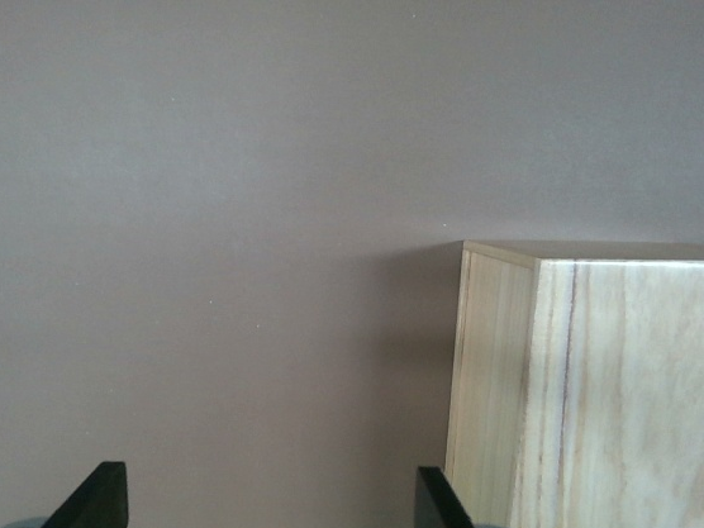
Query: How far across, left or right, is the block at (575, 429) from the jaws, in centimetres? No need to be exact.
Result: 24 cm to the right
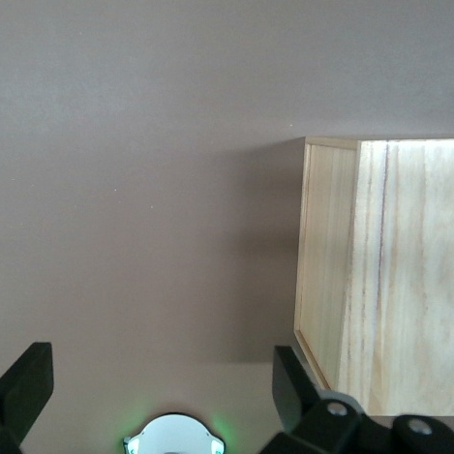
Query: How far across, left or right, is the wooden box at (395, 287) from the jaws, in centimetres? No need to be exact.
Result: 25 cm to the right
